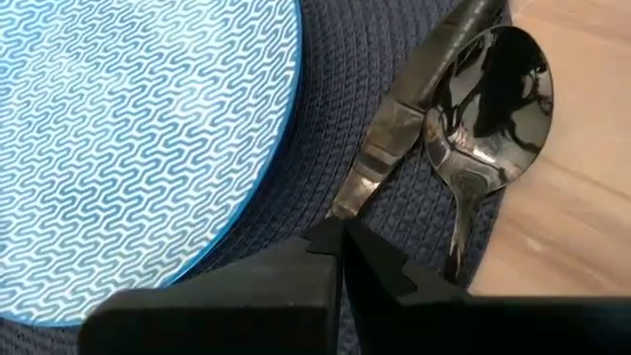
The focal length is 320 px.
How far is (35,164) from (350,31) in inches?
6.85

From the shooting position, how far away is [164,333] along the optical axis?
3.4 centimetres

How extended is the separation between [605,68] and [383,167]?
8.7 centimetres

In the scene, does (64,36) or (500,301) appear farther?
(64,36)

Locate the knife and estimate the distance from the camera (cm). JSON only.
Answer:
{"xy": [386, 133], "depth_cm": 12.2}

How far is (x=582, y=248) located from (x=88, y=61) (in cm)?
23.7

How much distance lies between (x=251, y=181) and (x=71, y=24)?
0.161 metres

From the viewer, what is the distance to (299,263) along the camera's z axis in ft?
0.233

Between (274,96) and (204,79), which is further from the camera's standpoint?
(204,79)

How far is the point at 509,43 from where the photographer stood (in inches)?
3.95

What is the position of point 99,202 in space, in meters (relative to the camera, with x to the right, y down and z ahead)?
(-0.102, 0.011, 0.152)

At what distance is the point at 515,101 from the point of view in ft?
0.331

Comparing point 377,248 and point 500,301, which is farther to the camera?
point 377,248

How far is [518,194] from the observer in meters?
0.113

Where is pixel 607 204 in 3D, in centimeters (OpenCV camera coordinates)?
(9.8, 0.9, 10.6)

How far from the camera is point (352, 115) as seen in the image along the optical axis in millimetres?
134

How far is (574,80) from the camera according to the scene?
0.382ft

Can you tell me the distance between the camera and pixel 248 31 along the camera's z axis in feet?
0.468
